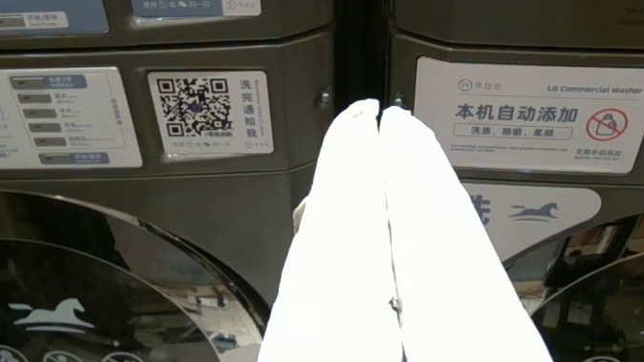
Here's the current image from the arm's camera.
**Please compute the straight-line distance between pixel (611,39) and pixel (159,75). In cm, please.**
Around 36.6 cm

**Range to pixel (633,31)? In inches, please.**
Around 18.8 in

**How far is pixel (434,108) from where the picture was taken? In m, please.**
Around 0.544 m

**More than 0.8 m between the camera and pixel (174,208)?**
No

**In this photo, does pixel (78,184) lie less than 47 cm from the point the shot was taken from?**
No

